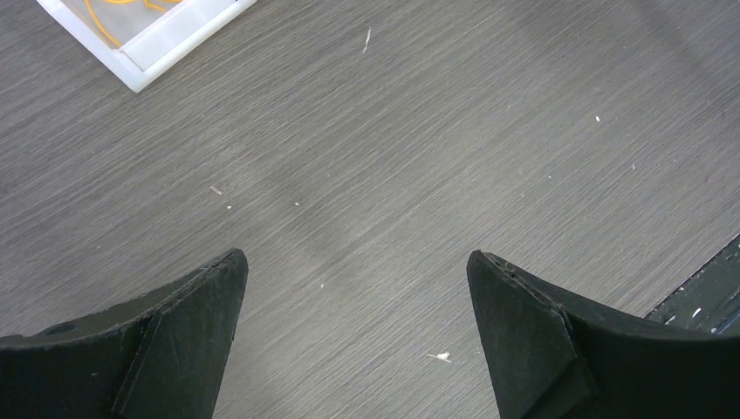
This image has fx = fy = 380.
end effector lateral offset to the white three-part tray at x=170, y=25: 14.3 centimeters left
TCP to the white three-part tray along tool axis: 19.9 centimeters
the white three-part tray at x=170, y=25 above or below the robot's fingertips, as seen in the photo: above
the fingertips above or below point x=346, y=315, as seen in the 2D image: above
